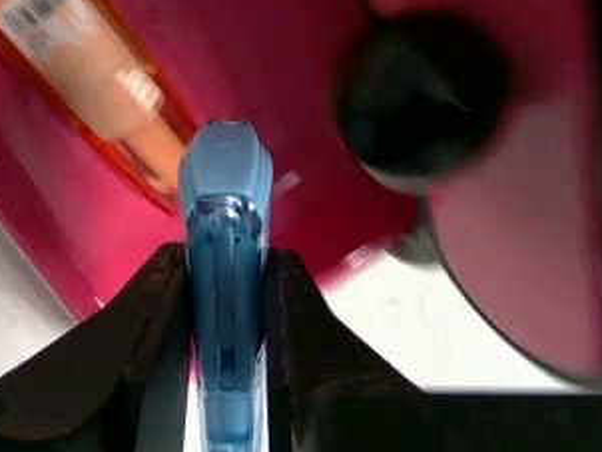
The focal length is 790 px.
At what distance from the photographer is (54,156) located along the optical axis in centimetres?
20.0

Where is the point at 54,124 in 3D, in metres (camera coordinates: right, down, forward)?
(-0.063, -0.026, 0.195)

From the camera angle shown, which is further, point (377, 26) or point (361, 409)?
point (377, 26)

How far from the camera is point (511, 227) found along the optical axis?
0.540 ft

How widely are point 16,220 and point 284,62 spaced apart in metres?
0.087

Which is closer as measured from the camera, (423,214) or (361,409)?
(361,409)

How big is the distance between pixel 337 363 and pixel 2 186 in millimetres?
115

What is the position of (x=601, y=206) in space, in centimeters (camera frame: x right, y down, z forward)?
(5.0, -0.4, 13.4)

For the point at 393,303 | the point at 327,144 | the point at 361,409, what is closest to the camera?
the point at 361,409

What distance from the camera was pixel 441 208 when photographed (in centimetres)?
18.6

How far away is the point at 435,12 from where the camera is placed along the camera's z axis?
130 mm

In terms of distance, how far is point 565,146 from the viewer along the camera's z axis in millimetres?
134

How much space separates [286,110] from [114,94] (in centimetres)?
6.1

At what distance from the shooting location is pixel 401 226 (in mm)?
225

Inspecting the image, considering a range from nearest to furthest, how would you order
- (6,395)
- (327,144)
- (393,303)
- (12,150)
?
1. (6,395)
2. (12,150)
3. (327,144)
4. (393,303)

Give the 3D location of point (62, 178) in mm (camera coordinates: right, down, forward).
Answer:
(-63, -13, 204)

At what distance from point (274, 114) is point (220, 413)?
10.6cm

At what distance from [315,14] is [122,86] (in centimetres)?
6.3

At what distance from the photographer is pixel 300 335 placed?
98mm

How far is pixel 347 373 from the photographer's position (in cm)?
8.7

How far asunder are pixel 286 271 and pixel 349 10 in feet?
0.378

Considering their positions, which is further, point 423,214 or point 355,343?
point 423,214

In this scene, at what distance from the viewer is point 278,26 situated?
21.2cm
